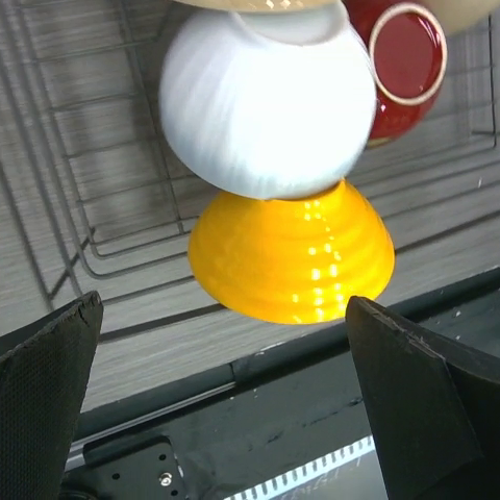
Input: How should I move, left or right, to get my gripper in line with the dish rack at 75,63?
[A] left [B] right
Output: [A]
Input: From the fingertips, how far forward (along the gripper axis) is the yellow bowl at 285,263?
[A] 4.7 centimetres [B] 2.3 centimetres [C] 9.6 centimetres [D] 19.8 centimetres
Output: [A]
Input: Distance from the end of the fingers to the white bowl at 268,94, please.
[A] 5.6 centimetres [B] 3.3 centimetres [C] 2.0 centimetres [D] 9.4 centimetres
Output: [D]
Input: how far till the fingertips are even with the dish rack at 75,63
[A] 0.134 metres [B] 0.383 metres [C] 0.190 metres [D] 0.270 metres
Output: [C]
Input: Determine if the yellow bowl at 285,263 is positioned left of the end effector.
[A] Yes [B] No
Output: [B]
